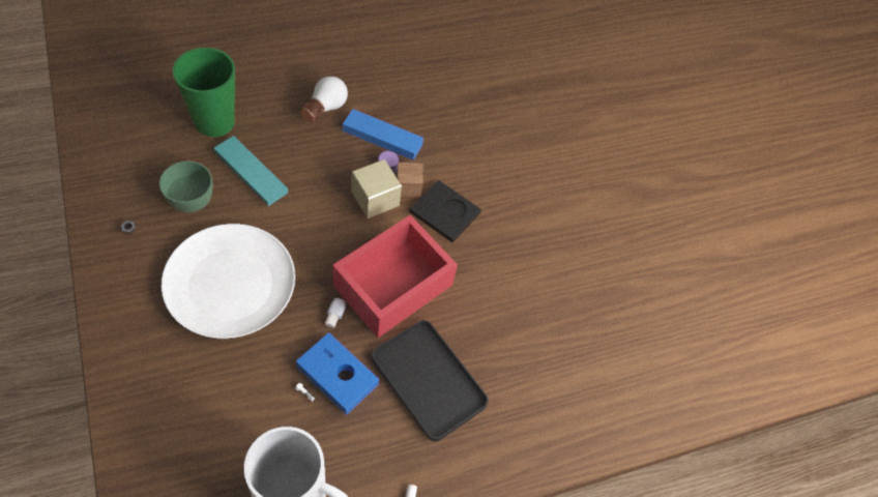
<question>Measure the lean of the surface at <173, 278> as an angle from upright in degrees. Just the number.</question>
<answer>66</answer>
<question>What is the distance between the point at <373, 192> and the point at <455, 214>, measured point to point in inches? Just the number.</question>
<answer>4.9</answer>
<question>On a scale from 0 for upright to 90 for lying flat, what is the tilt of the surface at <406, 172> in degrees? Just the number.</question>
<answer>90</answer>
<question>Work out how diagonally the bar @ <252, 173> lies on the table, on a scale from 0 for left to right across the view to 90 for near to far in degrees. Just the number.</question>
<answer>45</answer>
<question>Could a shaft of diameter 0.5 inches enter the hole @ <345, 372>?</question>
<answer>yes</answer>
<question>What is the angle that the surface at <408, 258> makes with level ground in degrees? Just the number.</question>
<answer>0</answer>
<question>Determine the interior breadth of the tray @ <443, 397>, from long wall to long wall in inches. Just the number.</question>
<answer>3.4</answer>
